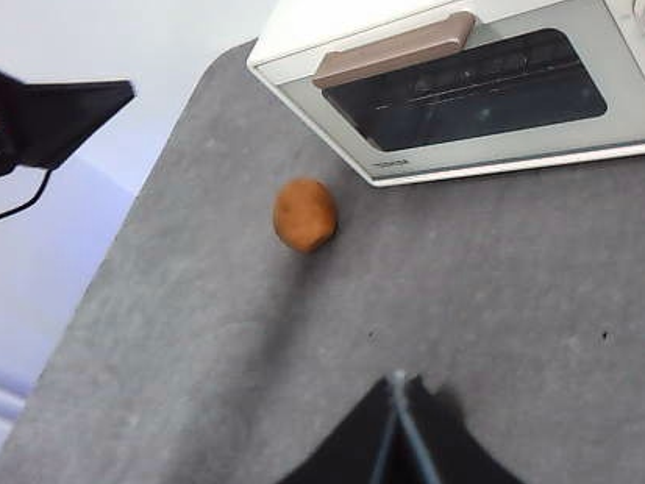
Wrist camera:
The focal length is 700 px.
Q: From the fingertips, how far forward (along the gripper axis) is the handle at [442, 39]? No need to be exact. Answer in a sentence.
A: The fingertips would draw level with the handle at [442, 39] after a forward move of 36 centimeters.
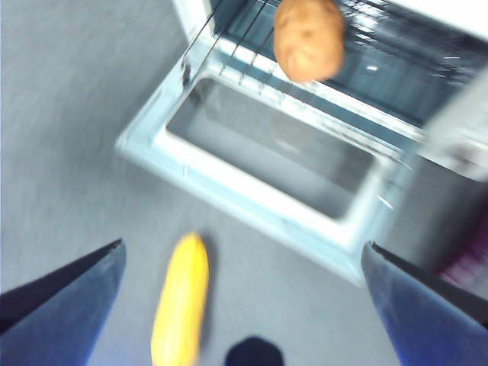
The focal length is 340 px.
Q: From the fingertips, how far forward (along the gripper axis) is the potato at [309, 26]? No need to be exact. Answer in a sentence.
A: The fingertips would draw level with the potato at [309, 26] after a forward move of 19 centimeters.
